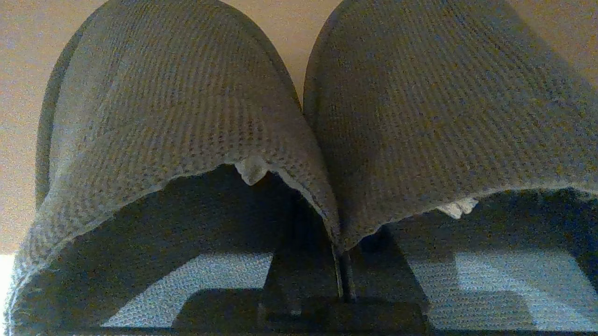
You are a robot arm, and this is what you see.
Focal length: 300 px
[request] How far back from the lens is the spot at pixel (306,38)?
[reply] approx. 195 millimeters
